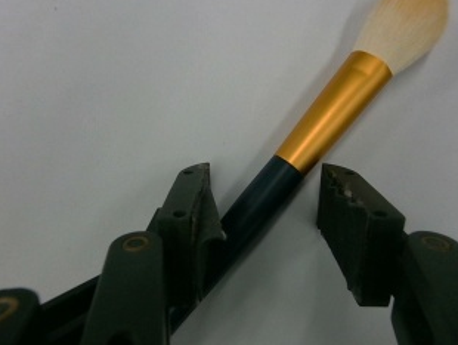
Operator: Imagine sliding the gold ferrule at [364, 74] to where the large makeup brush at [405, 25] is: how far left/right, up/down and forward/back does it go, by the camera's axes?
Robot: Right 1.4 centimetres; up 1.6 centimetres; back 0.1 centimetres
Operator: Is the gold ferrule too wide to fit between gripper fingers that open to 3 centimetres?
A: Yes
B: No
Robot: B
